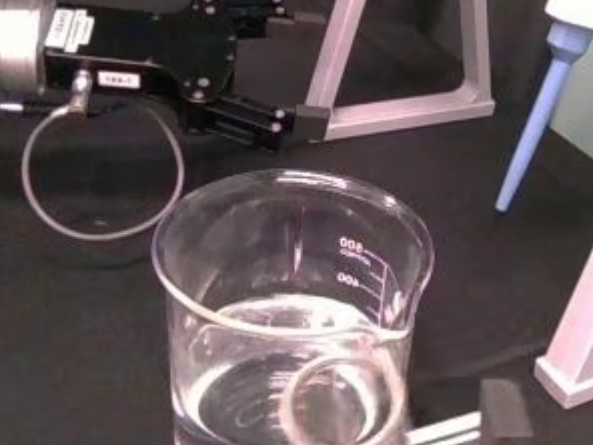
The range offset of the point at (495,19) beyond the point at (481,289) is 50.7 centimeters.
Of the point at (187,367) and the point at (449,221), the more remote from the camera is the point at (449,221).
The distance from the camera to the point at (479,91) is 62.5 centimeters.
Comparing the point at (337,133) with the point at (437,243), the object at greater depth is the point at (337,133).
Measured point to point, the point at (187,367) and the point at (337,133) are 35.0 centimeters apart.
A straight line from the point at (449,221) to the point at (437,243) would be 2.6 centimeters long.
